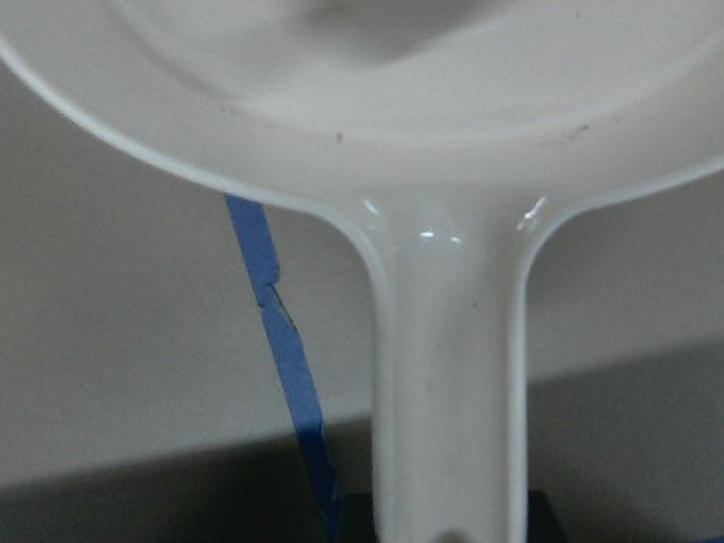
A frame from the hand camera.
<question>Distance of the spot at pixel (369,237) from the lens?
A) 296 mm B) 146 mm</question>
<answer>B</answer>
<question>I want to know how far the spot at pixel (345,424) is from the camera.
A) 366 mm B) 224 mm</question>
<answer>B</answer>
<question>If I'm looking through this camera, how far away is the spot at pixel (47,336)?
A) 222 mm B) 384 mm</question>
<answer>A</answer>
<question>Find the depth of the spot at pixel (617,530).
A) 605 mm B) 372 mm C) 229 mm D) 141 mm</question>
<answer>C</answer>
<question>Please report the distance between the lens and the spot at pixel (669,342).
A) 419 mm B) 108 mm C) 213 mm</question>
<answer>C</answer>
<question>Tell me how far into the scene the spot at pixel (42,242) sits, measured from the camera.
A) 410 mm B) 214 mm</question>
<answer>B</answer>
